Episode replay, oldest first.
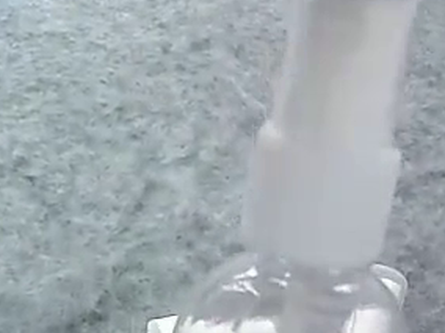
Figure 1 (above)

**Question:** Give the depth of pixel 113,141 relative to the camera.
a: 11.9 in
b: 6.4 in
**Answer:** a

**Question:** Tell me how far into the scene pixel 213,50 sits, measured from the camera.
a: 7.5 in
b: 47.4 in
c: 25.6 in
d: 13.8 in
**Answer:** d

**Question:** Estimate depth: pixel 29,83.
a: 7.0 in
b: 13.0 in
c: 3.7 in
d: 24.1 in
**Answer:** b

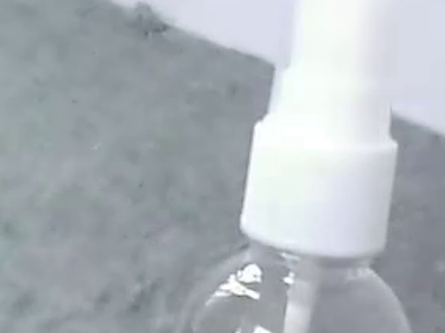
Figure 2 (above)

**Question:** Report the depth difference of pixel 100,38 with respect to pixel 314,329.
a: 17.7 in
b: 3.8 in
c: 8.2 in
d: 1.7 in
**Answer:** a

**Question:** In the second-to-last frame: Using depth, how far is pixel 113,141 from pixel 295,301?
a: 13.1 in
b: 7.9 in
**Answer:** b

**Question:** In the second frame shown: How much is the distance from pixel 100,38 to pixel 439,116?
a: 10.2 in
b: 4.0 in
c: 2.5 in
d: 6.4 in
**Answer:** a

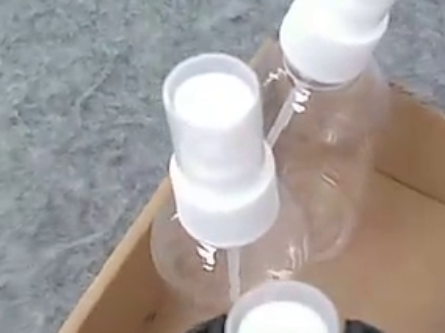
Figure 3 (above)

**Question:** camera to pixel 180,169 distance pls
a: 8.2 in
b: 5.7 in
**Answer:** b

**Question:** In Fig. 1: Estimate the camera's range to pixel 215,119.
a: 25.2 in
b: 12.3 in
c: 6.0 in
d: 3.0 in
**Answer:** b

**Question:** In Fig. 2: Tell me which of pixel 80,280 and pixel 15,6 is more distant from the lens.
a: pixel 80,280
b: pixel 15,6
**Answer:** b

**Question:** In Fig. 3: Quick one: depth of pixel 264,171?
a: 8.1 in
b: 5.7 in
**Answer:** b

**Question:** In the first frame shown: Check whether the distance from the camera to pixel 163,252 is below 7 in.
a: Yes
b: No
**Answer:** b

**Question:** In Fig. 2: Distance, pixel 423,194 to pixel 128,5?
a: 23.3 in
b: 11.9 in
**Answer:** b

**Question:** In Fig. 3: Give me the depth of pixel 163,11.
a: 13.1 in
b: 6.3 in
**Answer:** a

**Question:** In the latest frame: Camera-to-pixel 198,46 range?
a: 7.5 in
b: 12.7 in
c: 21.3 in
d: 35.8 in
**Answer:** b

